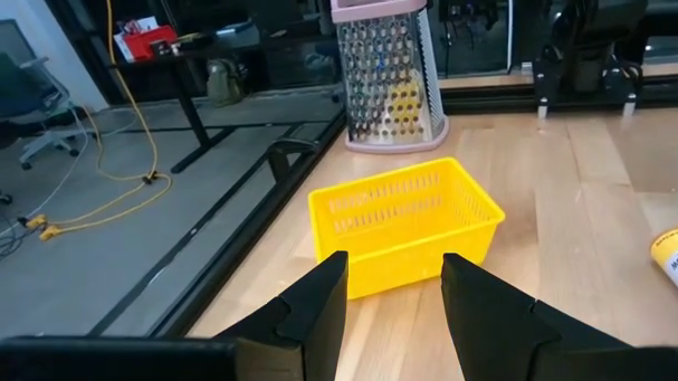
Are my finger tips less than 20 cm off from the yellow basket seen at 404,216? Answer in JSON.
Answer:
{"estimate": false}
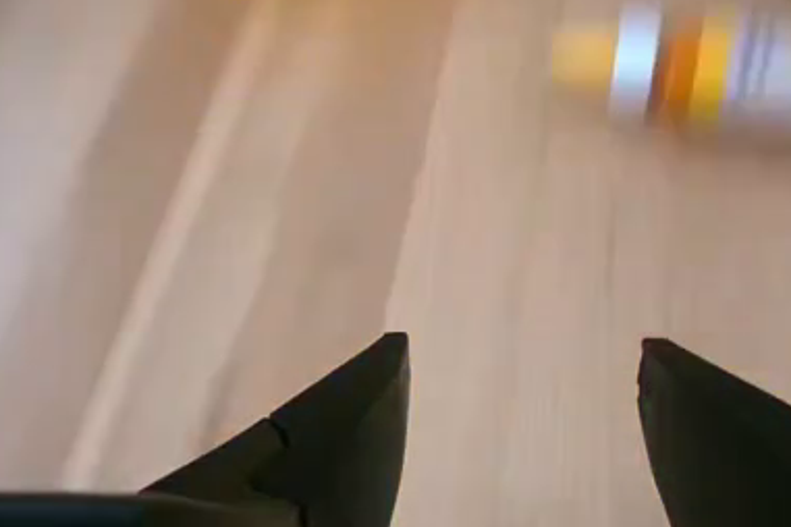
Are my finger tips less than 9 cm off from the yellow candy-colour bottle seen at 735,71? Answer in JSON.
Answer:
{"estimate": false}
